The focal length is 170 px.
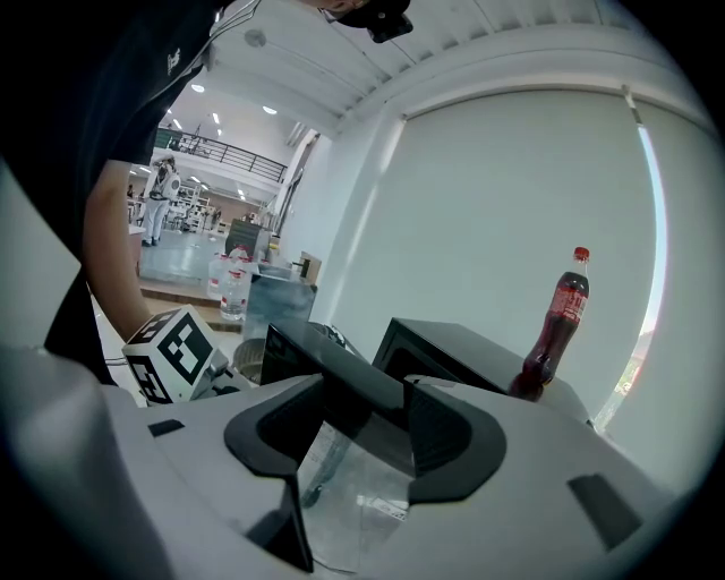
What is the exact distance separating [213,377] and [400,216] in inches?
44.93

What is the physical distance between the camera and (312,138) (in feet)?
14.345

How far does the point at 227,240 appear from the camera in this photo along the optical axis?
1.891m

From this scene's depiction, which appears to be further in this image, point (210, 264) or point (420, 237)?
point (210, 264)

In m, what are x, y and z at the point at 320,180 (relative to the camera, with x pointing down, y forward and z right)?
(-1.385, 1.851, -0.539)

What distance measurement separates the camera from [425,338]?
0.797 feet

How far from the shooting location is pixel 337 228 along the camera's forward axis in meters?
1.265

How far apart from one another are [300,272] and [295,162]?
5528mm

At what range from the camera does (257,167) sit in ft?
14.837

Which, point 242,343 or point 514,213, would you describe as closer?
point 514,213

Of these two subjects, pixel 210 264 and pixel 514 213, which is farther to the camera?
pixel 210 264

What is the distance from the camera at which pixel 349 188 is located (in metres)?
1.224

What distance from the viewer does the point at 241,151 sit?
3.953 metres

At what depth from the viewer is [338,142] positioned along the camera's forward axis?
1691 mm

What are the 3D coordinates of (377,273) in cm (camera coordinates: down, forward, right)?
(-13.0, 112.5, 9.2)

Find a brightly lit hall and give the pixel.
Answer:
(204,215)

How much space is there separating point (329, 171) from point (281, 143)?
5.550m

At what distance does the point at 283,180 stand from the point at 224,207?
7.063 feet
